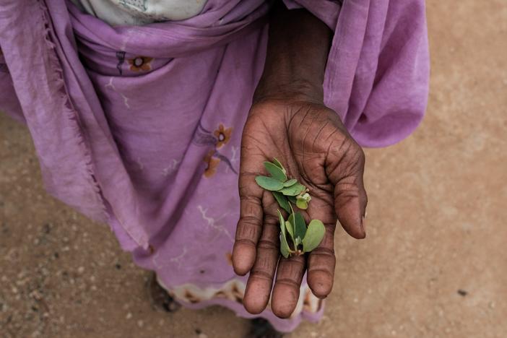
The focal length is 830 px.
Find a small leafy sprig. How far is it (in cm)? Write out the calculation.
Location: (295, 219)
Endpoints: (273, 159), (308, 251)
Size in the image = √((308 - 273)² + (251 - 159)²) = 98 px
True size ≈ 7.5 cm
Distance from the camera = focal length · true size / size in the image = 830 · 7.5 / 98 = 63.5 cm
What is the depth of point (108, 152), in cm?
72.8
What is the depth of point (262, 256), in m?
0.618
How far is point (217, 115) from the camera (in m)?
0.721
